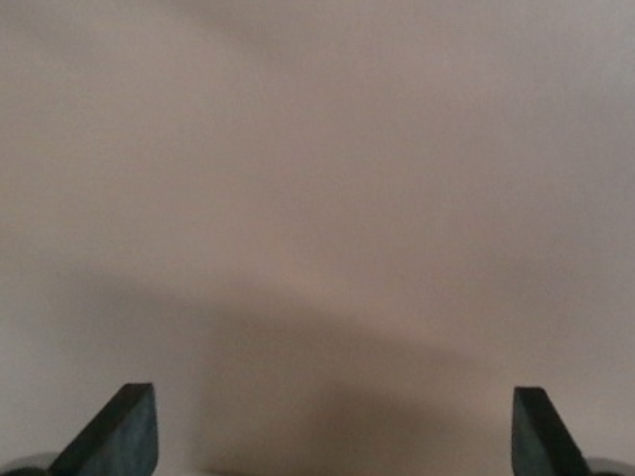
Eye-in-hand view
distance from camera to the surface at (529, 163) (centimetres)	33.6
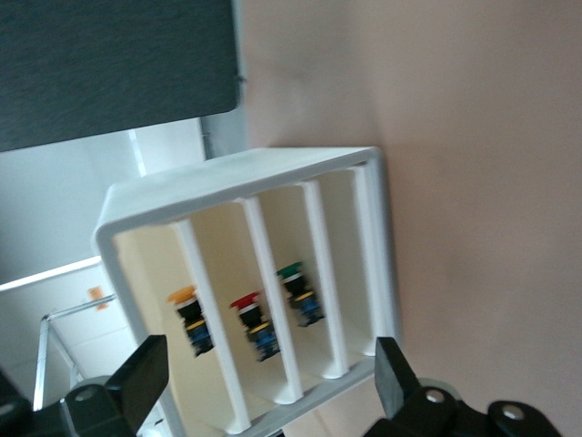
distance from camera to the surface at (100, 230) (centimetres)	27.8
